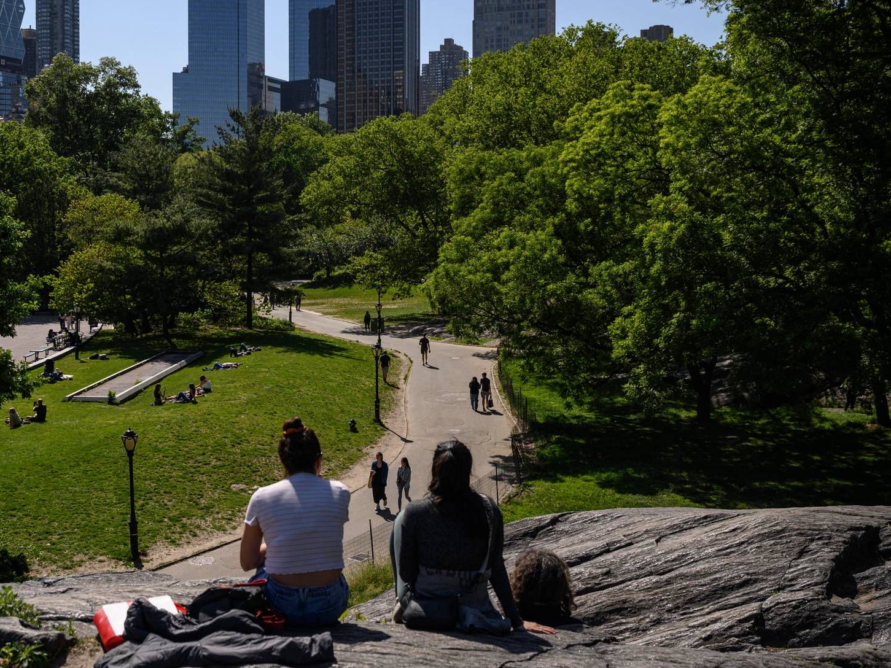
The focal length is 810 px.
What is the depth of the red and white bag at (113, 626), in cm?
578.9
